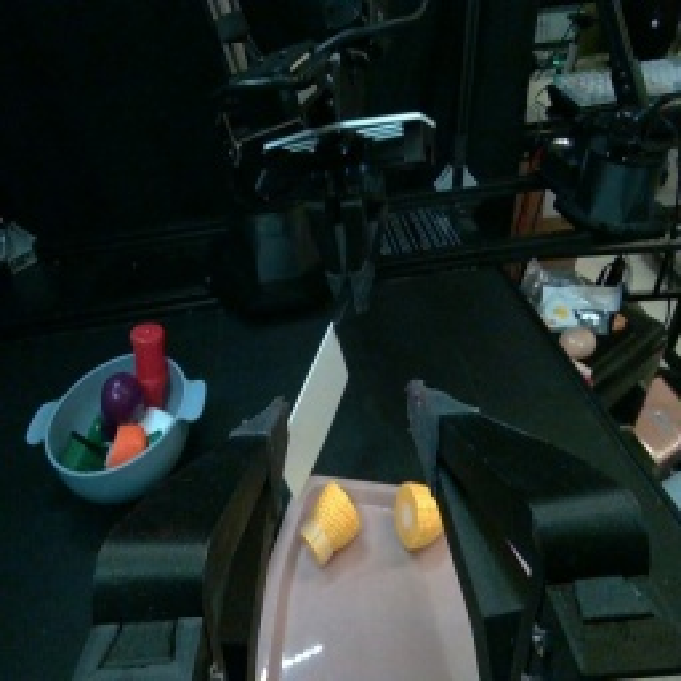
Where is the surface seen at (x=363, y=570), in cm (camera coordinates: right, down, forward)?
(1.7, 13.4, 32.9)

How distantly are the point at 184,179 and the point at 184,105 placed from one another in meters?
0.085

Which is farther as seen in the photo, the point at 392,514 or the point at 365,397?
the point at 365,397

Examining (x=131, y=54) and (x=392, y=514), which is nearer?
(x=392, y=514)

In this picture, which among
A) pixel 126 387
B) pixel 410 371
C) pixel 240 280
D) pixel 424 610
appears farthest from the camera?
pixel 240 280

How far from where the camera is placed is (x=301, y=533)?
330 mm

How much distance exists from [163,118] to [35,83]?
17.4 centimetres

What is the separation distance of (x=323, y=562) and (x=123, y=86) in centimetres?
57.6

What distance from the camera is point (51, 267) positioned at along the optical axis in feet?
2.104

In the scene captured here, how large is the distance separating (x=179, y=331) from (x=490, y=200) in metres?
0.504

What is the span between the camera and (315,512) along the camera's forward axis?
13.43 inches

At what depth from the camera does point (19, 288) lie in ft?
1.992

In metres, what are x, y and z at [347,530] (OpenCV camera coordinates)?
(0.004, 0.112, 0.334)

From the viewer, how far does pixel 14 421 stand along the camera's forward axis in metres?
0.442

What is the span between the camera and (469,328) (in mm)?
509

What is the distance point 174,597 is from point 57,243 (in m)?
0.748

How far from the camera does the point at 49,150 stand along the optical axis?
0.627m

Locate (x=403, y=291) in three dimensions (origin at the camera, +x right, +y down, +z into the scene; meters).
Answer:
(0.082, -0.053, 0.562)

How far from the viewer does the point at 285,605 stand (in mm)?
310

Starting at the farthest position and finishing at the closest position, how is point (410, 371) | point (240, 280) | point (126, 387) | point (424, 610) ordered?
1. point (240, 280)
2. point (410, 371)
3. point (126, 387)
4. point (424, 610)

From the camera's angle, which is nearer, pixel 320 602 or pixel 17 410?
pixel 320 602

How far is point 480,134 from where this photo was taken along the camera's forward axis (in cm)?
66.7

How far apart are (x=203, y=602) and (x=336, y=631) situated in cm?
26.5
